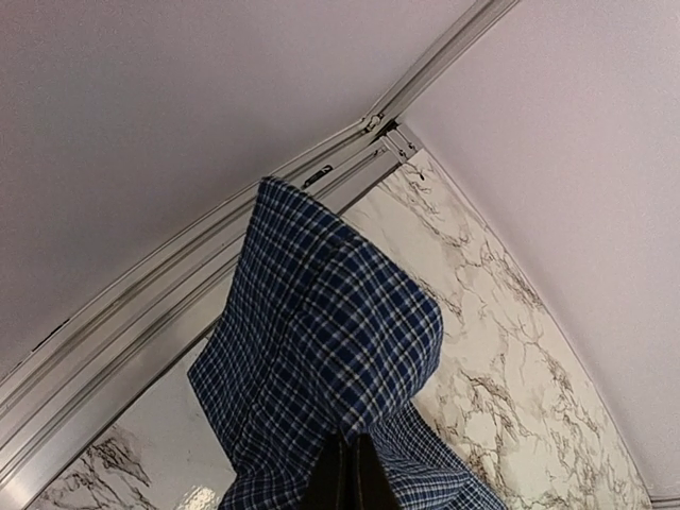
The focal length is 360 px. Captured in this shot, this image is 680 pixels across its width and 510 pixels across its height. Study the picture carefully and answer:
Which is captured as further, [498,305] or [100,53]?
[498,305]

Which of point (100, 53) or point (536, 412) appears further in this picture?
point (536, 412)

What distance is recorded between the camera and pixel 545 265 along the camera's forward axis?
486 millimetres

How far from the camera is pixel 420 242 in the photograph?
38.5 cm

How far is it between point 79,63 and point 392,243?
316 mm

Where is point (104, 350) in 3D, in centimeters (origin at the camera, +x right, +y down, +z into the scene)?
(-16.2, 5.9, 19.7)

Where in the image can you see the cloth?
[320,329]

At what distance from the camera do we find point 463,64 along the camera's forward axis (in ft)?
1.288

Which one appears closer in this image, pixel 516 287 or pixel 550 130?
pixel 550 130

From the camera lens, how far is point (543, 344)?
1.488ft

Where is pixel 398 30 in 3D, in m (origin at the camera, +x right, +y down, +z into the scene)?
(0.043, -0.194, 0.256)

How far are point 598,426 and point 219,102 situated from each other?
0.710 m

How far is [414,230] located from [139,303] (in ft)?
0.928

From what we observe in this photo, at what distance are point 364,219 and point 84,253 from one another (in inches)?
10.03

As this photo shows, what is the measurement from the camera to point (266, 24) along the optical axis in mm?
130

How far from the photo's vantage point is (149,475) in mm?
177

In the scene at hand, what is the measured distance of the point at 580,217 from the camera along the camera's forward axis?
1.360 ft

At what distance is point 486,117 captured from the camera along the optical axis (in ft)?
1.374
